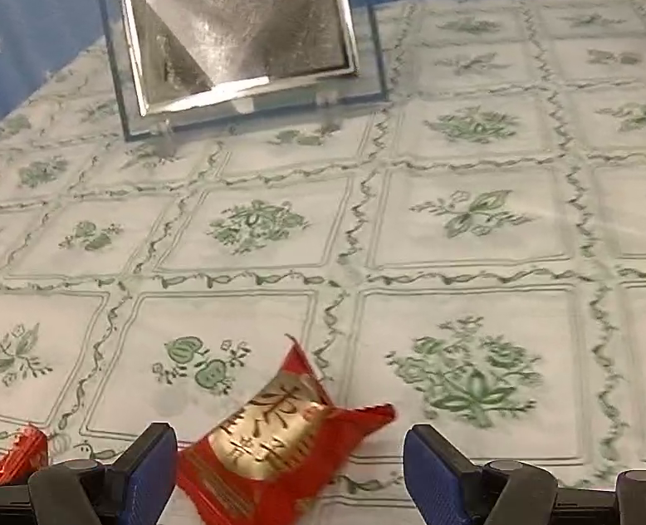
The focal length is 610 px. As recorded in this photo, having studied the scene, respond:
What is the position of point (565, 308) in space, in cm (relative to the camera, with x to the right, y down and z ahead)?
(8.8, 1.6, 21.5)

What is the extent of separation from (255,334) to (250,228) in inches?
2.79

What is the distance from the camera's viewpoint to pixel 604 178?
0.267 metres

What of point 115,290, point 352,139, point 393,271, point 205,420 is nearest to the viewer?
point 205,420

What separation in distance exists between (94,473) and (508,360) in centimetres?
15.0

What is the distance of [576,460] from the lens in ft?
0.553

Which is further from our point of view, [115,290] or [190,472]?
[115,290]

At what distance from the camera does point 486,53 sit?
15.94 inches

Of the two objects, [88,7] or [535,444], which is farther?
[88,7]

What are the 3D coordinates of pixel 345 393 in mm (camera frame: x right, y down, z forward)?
(8, 45, 210)

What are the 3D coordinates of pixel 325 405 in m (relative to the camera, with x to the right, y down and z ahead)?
(0.001, 0.041, 0.175)

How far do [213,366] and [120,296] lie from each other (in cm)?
7.3

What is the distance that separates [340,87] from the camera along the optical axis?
35.6cm

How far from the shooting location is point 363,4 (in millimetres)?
341

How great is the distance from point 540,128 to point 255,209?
156 millimetres

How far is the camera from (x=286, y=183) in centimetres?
31.9

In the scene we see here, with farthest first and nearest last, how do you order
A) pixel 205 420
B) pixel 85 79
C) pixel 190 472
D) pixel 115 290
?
pixel 85 79
pixel 115 290
pixel 205 420
pixel 190 472

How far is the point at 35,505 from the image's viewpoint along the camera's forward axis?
0.077 m

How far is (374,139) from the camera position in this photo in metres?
0.336

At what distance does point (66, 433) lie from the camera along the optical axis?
0.729 feet

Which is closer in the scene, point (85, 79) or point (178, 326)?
point (178, 326)

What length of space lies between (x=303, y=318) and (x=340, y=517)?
8.7cm

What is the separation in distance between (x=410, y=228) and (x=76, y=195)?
218 mm
